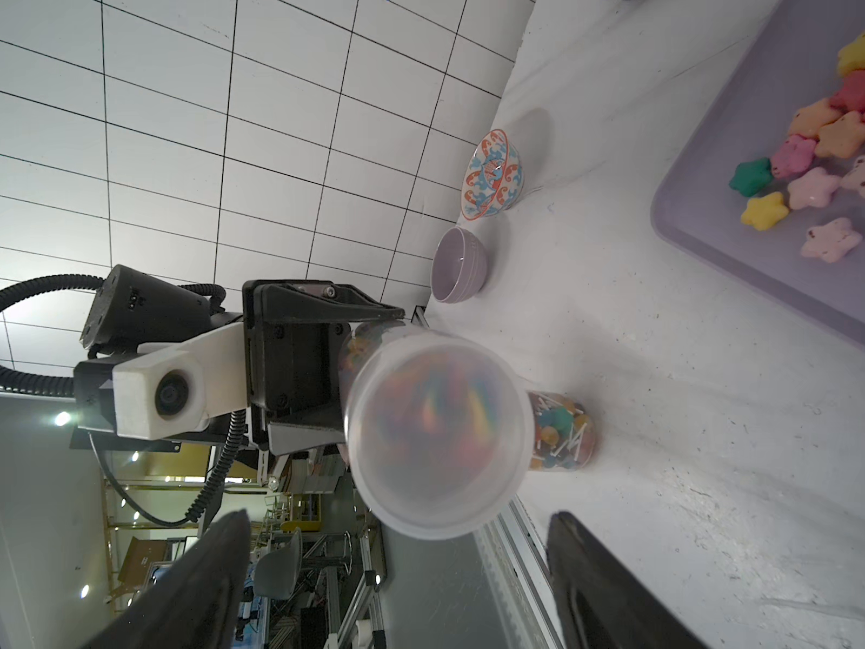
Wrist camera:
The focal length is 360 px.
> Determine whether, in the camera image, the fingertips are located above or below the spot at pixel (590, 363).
In the camera image, the fingertips are below the spot at pixel (590, 363).
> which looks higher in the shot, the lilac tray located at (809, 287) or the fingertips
The lilac tray located at (809, 287) is higher in the shot.
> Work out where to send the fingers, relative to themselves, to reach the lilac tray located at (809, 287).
25.8 cm right, 0.6 cm up and 15.3 cm forward from the fingertips.
